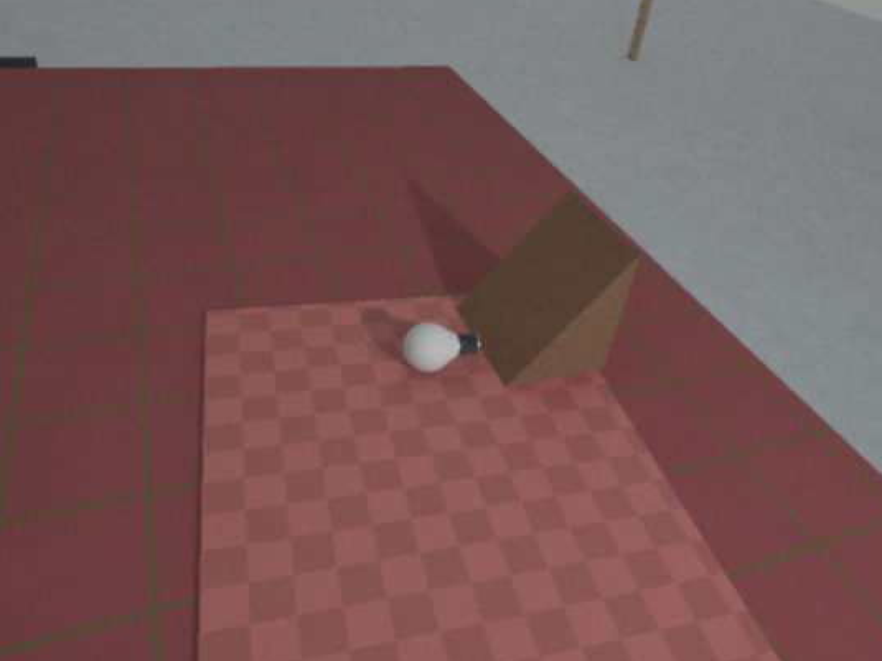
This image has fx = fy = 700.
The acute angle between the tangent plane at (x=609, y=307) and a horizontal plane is 90 degrees.
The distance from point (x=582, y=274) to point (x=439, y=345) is 85 millimeters.
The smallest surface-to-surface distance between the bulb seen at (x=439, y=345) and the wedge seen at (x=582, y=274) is 11 millimeters.
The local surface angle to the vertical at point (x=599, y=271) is 39 degrees.
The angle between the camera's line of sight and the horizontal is 38 degrees.
